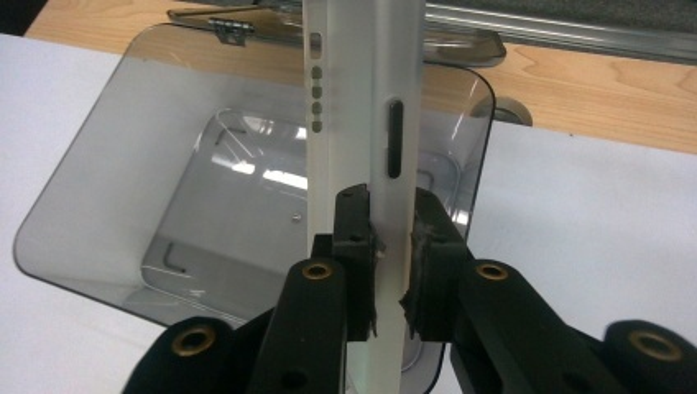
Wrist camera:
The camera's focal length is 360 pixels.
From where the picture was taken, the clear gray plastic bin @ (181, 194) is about 30 cm away.
